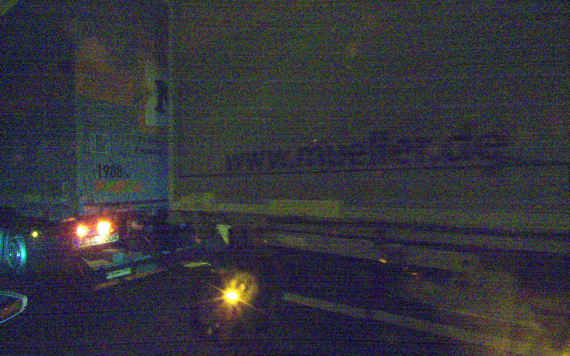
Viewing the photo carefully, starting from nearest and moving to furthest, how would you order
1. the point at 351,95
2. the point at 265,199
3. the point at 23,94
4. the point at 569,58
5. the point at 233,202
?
the point at 569,58, the point at 351,95, the point at 265,199, the point at 233,202, the point at 23,94

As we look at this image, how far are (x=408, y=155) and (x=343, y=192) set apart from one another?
360 mm

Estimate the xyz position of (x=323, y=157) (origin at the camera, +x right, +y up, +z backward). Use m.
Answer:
(0.21, 0.14, -1.62)

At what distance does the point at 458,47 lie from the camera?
1.21 m

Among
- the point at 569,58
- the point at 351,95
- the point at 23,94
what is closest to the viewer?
the point at 569,58

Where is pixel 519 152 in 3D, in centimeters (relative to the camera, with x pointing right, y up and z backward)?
(94, 12, -117)

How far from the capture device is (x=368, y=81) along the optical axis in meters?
1.44

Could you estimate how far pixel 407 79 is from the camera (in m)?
1.35

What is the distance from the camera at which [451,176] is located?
4.27ft

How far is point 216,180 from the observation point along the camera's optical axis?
211 centimetres

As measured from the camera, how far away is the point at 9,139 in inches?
167

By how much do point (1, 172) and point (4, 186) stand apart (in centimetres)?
24

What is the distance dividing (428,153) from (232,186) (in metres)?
1.24

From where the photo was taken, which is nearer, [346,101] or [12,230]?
[346,101]

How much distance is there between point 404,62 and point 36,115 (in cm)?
444

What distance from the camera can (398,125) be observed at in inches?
58.3

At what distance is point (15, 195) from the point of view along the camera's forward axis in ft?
13.4

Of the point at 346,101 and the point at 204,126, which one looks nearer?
the point at 346,101

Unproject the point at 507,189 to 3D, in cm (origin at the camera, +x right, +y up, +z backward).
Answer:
(89, -2, -117)

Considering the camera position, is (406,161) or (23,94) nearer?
(406,161)

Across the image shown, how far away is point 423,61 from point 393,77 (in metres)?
0.13

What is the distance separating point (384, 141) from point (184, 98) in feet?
5.48

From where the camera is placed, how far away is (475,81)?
3.99ft
